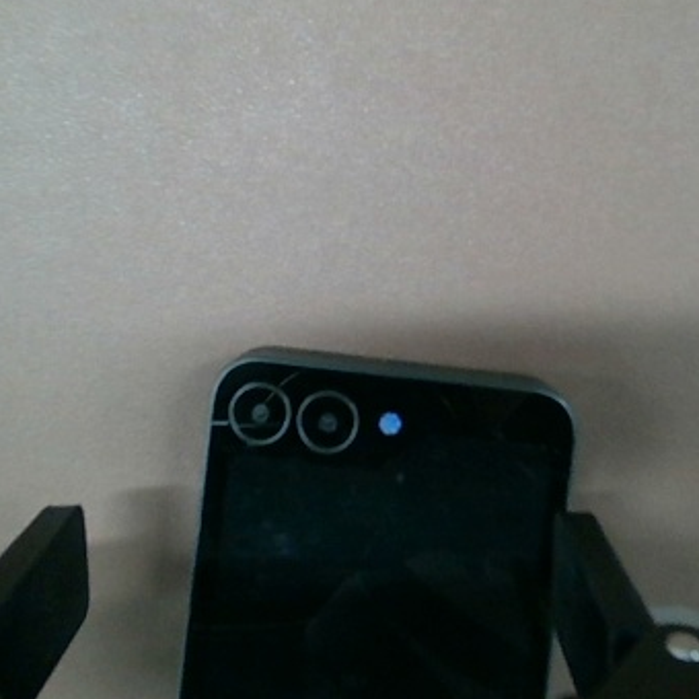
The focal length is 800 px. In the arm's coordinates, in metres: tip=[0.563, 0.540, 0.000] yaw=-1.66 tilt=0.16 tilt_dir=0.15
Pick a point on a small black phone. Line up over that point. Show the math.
Small black phone: pixel (387, 568)
Going straight down, the gripper lands at: (326, 531)
Gap right in the picture ≈ 0.012 m
Gap up in the picture ≈ -0.005 m
Picture right, in the arm's axes = (cos(yaw), sin(yaw)) = (cos(-1.66), sin(-1.66)) = (-0.089, -0.996)
Picture up, in the arm's axes = (-sin(yaw), cos(yaw)) = (0.996, -0.089)
Move = gap right × picture right + gap up × picture up = 0.012 × (-0.089, -0.996) + (-0.005) × (0.996, -0.089) = (-0.006, -0.012) m
New position = tip + move = (0.563, 0.540) + (-0.006, -0.012) = (0.557, 0.528) m
Distance to move = √((-0.006)² + (-0.012)²) = 0.013 m
Lined up before moving (within 0.02 m)? 0.013 < 0.02, so yes
